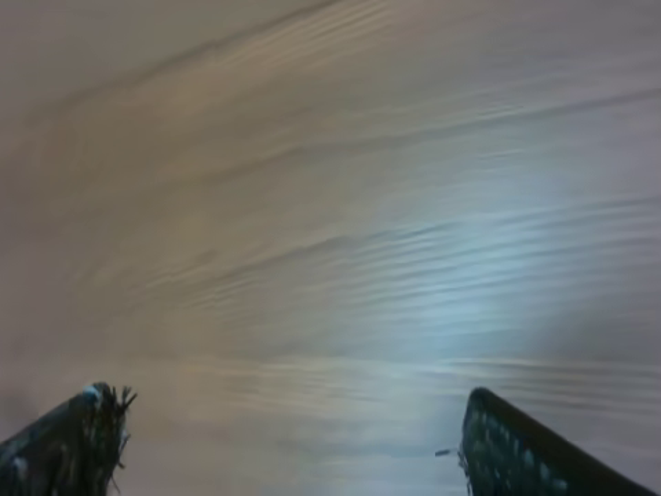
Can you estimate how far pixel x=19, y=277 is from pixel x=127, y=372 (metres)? Around 0.256 metres.
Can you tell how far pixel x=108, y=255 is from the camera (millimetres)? Around 561 millimetres.
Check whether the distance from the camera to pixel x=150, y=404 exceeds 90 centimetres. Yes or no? No.
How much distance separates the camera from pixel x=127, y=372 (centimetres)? Around 52.8 centimetres.
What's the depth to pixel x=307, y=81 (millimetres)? Around 478 millimetres.
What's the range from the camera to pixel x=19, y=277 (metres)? Around 0.625 metres.
